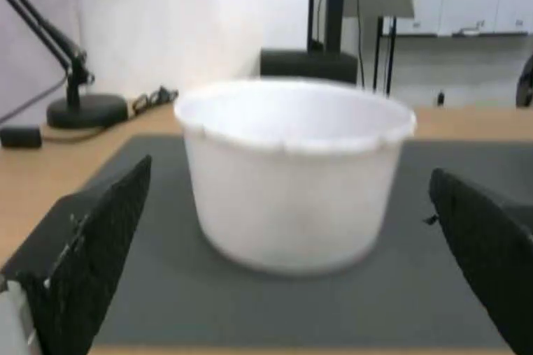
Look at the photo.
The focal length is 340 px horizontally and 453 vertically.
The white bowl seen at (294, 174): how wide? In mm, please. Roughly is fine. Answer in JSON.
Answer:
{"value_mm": 183}
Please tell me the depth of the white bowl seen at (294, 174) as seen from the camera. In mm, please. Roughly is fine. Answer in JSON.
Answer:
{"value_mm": 261}
